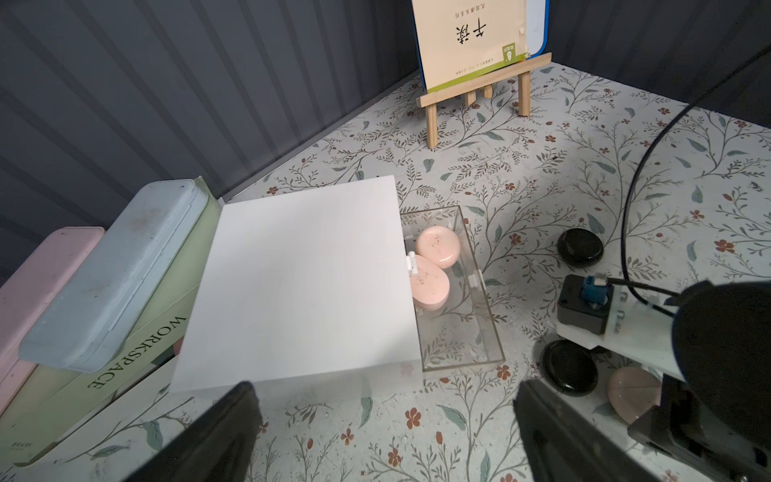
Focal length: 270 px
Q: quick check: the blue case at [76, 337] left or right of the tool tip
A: Left
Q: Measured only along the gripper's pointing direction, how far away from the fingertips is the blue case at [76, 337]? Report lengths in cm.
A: 11.0 cm
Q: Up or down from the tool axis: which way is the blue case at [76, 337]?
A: Down
